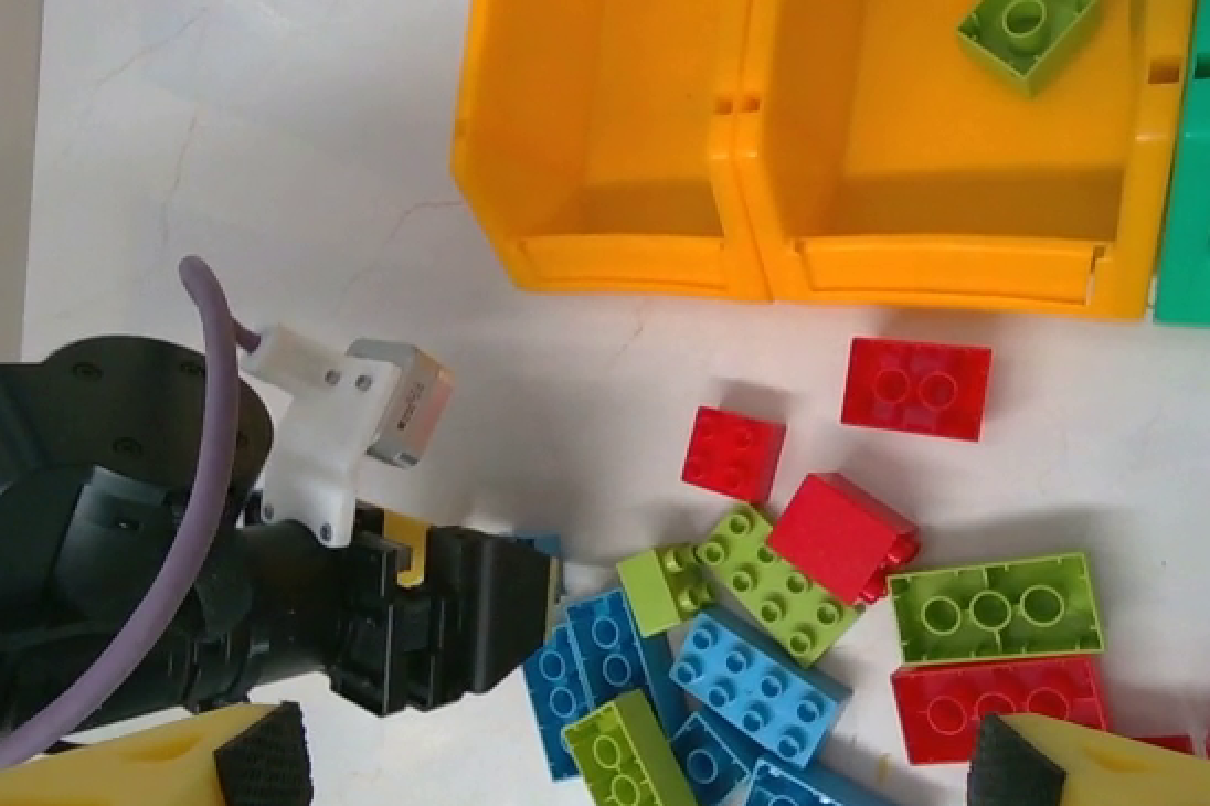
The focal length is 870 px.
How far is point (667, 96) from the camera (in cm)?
37.5
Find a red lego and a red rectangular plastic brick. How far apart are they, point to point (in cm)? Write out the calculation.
Red lego: pixel (913, 387), depth ≈ 30.1 cm
Red rectangular plastic brick: pixel (943, 701), depth ≈ 29.5 cm
Gap across the image ≈ 10.8 cm
Depth gap = 30.1 - 29.5 = 0.6 cm
Distance = sqrt(gap across the image^2 + depth gap^2) = sqrt(10.8^2 + 0.6^2) = 10.8 cm
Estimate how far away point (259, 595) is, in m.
0.28
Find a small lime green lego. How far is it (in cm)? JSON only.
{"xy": [639, 789], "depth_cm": 32.7}
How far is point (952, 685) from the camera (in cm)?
29.4
